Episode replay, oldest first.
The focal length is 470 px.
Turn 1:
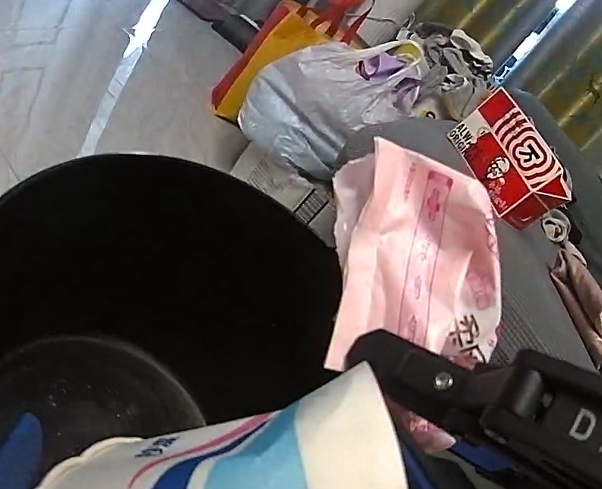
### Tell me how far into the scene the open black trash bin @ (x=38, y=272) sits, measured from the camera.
Its depth is about 19.2 centimeters.

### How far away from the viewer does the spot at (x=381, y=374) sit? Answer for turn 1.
Depth: 13.3 centimeters.

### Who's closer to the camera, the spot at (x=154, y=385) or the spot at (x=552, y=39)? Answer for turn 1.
The spot at (x=154, y=385) is nearer the lens.

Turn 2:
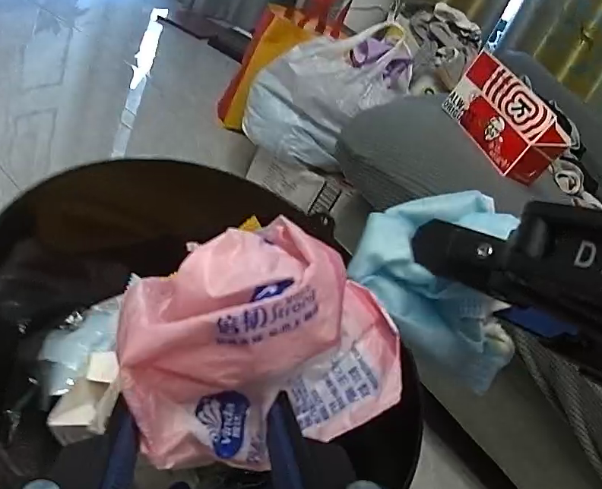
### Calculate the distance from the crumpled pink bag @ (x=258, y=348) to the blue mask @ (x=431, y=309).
Roughly 8.1 centimeters.

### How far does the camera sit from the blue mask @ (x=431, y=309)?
Around 15.9 centimeters.

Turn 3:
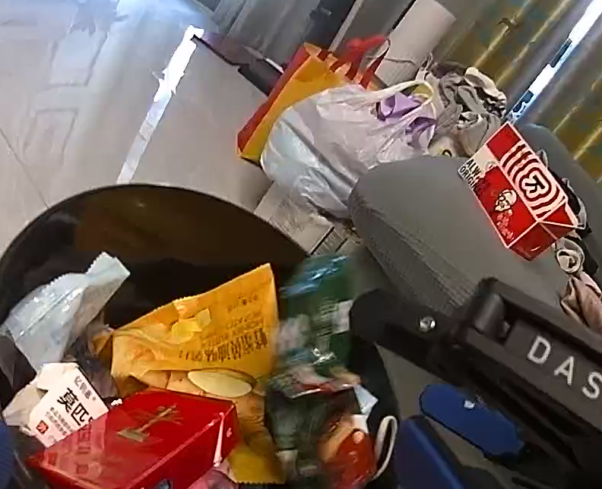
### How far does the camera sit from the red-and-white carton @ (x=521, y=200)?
The red-and-white carton @ (x=521, y=200) sits about 69.1 centimeters away.

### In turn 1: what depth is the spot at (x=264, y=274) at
I'd estimate 26.7 centimeters.

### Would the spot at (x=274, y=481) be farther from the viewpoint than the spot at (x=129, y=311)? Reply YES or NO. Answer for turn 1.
NO.

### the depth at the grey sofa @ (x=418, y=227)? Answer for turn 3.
That's 61.4 centimeters.

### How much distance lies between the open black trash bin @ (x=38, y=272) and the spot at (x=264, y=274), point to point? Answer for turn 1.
It comes to 12.5 centimeters.

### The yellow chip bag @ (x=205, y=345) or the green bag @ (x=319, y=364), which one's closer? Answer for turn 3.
The green bag is nearer the lens.

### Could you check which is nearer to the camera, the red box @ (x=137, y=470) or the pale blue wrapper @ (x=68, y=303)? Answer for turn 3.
Looks like the red box.

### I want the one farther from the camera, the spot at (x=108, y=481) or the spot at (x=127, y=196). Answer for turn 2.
The spot at (x=127, y=196) is farther.

